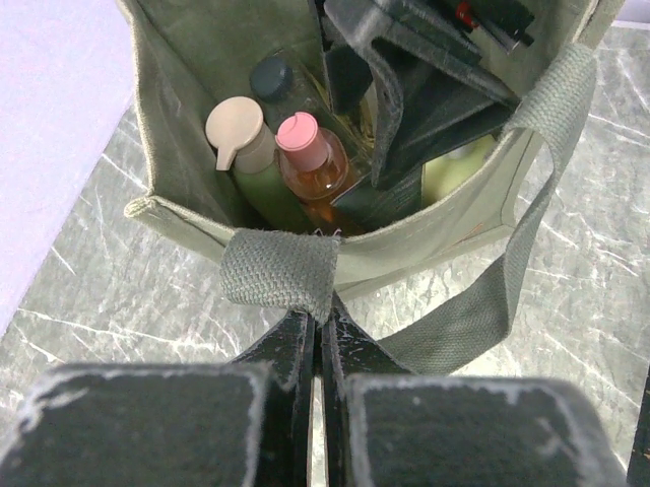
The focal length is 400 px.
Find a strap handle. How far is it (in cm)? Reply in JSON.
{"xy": [276, 269], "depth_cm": 11.4}
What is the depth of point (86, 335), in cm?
49.5
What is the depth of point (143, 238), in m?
0.518
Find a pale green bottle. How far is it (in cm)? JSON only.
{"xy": [240, 136], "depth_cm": 30.3}
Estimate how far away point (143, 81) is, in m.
0.212
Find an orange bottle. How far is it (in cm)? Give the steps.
Location: (315, 164)
Endpoints: (291, 188), (349, 164)
Size in the image = sqrt((349 - 291)^2 + (188 - 164)^2) = 63 px
Real size ≈ 4.6 cm
Depth = focal length * real size / size in the image = 400 * 4.6 / 63 = 29.2 cm
